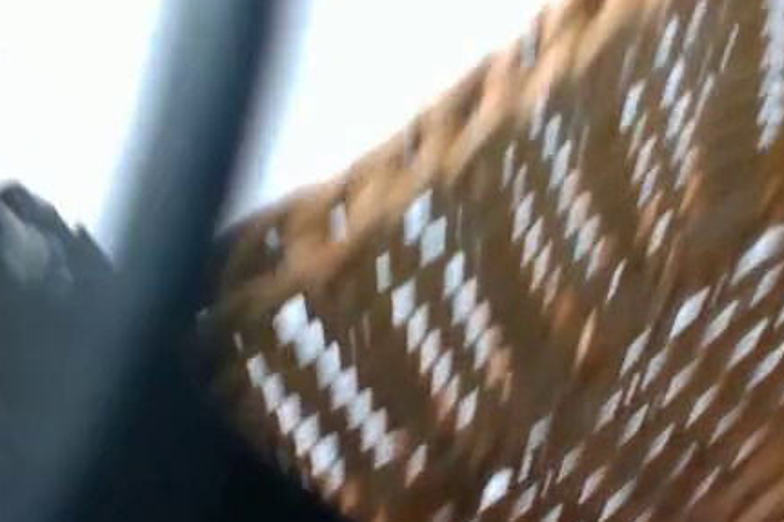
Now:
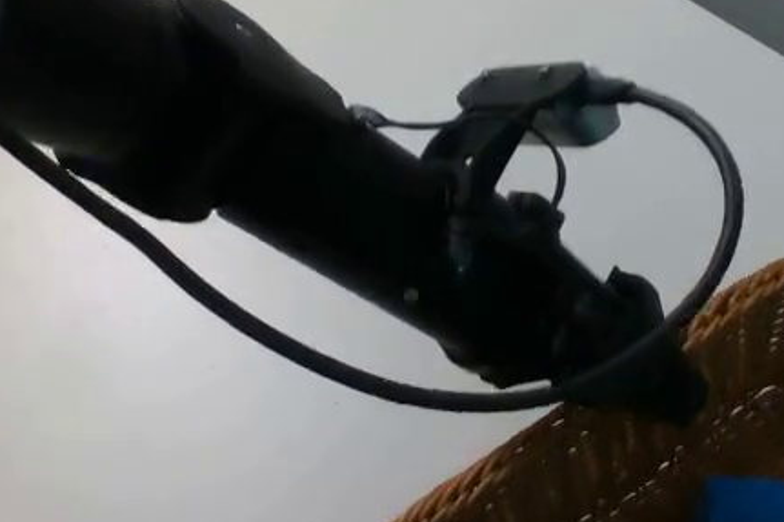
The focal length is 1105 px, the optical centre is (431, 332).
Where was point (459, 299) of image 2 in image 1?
moved
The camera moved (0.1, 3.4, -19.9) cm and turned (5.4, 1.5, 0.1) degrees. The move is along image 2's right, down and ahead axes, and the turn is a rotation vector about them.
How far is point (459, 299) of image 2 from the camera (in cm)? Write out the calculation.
Same point in image 1: it moved, so can't triangulate
Estimated depth: about 39.0 cm
